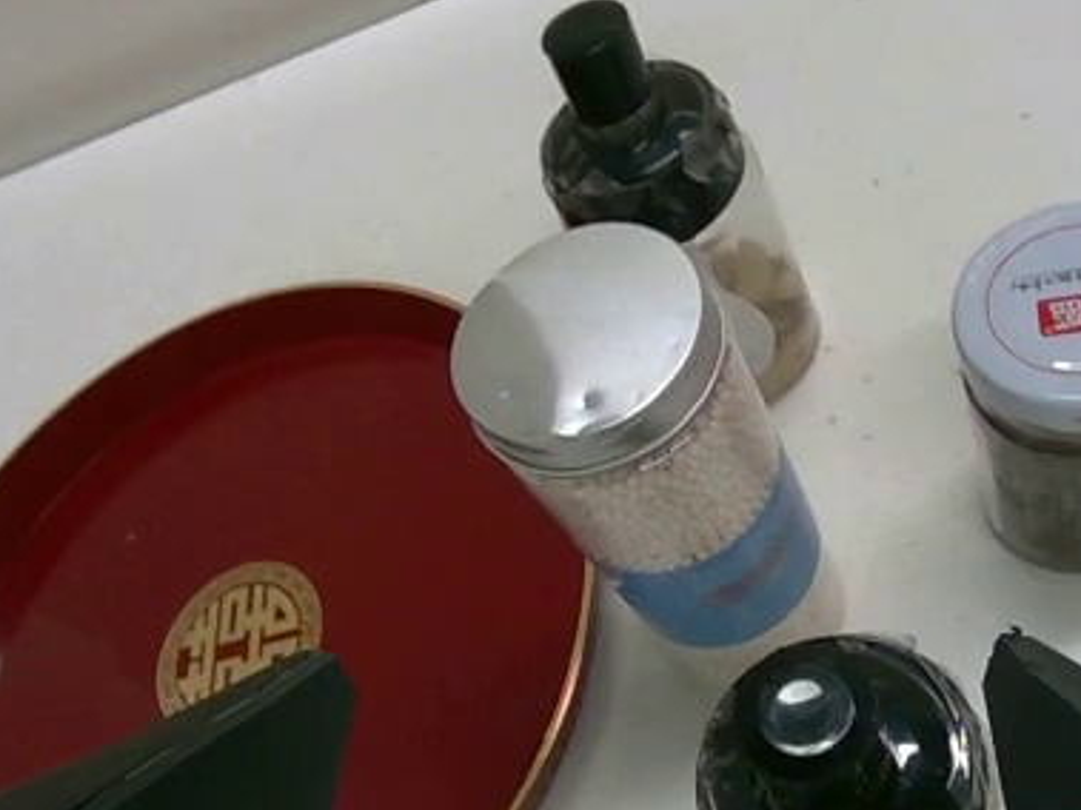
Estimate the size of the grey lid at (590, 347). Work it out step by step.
Physical size ≈ 5.5 cm
Edges: (468, 409), (708, 289)
Size in pixels = sqrt((708 - 468)^2 + (409 - 289)^2) = 268 px
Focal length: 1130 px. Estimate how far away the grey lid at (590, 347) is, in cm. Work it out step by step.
Depth = focal length * physical size / size in pixels = 1130 * 5.5 / 268 = 23.2 cm
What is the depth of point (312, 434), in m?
0.45
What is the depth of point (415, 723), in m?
0.37
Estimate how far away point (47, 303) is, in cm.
55.4
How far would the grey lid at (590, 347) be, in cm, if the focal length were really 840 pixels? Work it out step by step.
Depth = focal length * physical size / size in pixels = 840 * 5.5 / 268 = 17.2 cm
